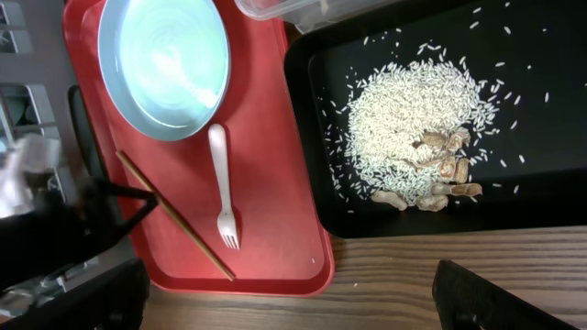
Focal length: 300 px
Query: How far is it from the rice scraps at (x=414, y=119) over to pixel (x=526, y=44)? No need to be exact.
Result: roughly 10 centimeters
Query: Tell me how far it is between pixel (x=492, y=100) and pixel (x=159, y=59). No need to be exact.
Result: roughly 35 centimeters
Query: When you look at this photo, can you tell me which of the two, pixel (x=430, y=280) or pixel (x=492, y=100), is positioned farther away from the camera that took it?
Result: pixel (x=430, y=280)
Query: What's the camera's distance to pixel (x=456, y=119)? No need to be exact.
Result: roughly 25 centimeters
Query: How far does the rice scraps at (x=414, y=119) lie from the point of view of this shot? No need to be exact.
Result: roughly 27 centimeters
